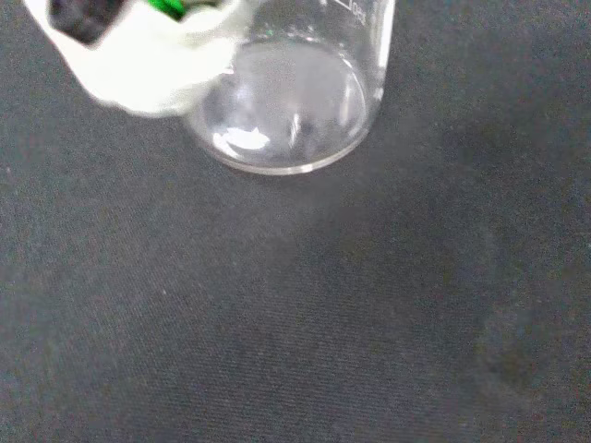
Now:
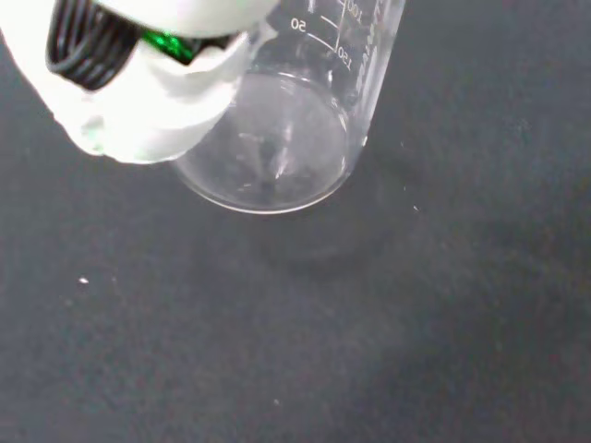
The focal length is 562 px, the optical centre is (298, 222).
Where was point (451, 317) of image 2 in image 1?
[355, 215]
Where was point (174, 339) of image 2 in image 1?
[70, 234]
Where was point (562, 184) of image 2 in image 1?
[488, 82]
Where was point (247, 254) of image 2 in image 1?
[153, 149]
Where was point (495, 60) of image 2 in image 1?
out of view
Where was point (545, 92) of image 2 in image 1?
out of view
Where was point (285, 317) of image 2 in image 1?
[188, 214]
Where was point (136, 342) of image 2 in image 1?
[29, 237]
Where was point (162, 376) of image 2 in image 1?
[55, 270]
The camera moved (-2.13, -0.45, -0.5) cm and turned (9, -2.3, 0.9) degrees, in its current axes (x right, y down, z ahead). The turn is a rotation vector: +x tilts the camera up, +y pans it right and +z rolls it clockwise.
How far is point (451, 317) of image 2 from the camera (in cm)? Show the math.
In image 1: (355, 215)
Lens distortion: small
Without the rotation = (355, 215) rotated by (-9, 2.3, -0.9) degrees = (379, 303)
Disparity in x = 379 - 451 = -72 px
Pixels from centre = 379 - 298 = 81 px
Depth = (focal length × move right - pixels from centre × move ahead) / disparity = (562 × (-2.13) - 81 × (-0.5)) / (-72) = (-1197.06 - (-40.5)) / (-72) = -1156.56 / (-72) = 16.1 cm
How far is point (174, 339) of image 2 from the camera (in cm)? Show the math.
In image 1: (70, 234)
Lens distortion: small
Without the rotation = (70, 234) rotated by (-9, 2.3, -0.9) degrees = (93, 326)
Disparity in x = 93 - 174 = -81 px
Pixels from centre = 93 - 298 = -205 px
Depth = (focal length × move right - pixels from centre × move ahead) / disparity = (562 × (-2.13) - (-205) × (-0.5)) / (-81) = (-1197.06 - 102.5) / (-81) = -1299.56 / (-81) = 16.0 cm
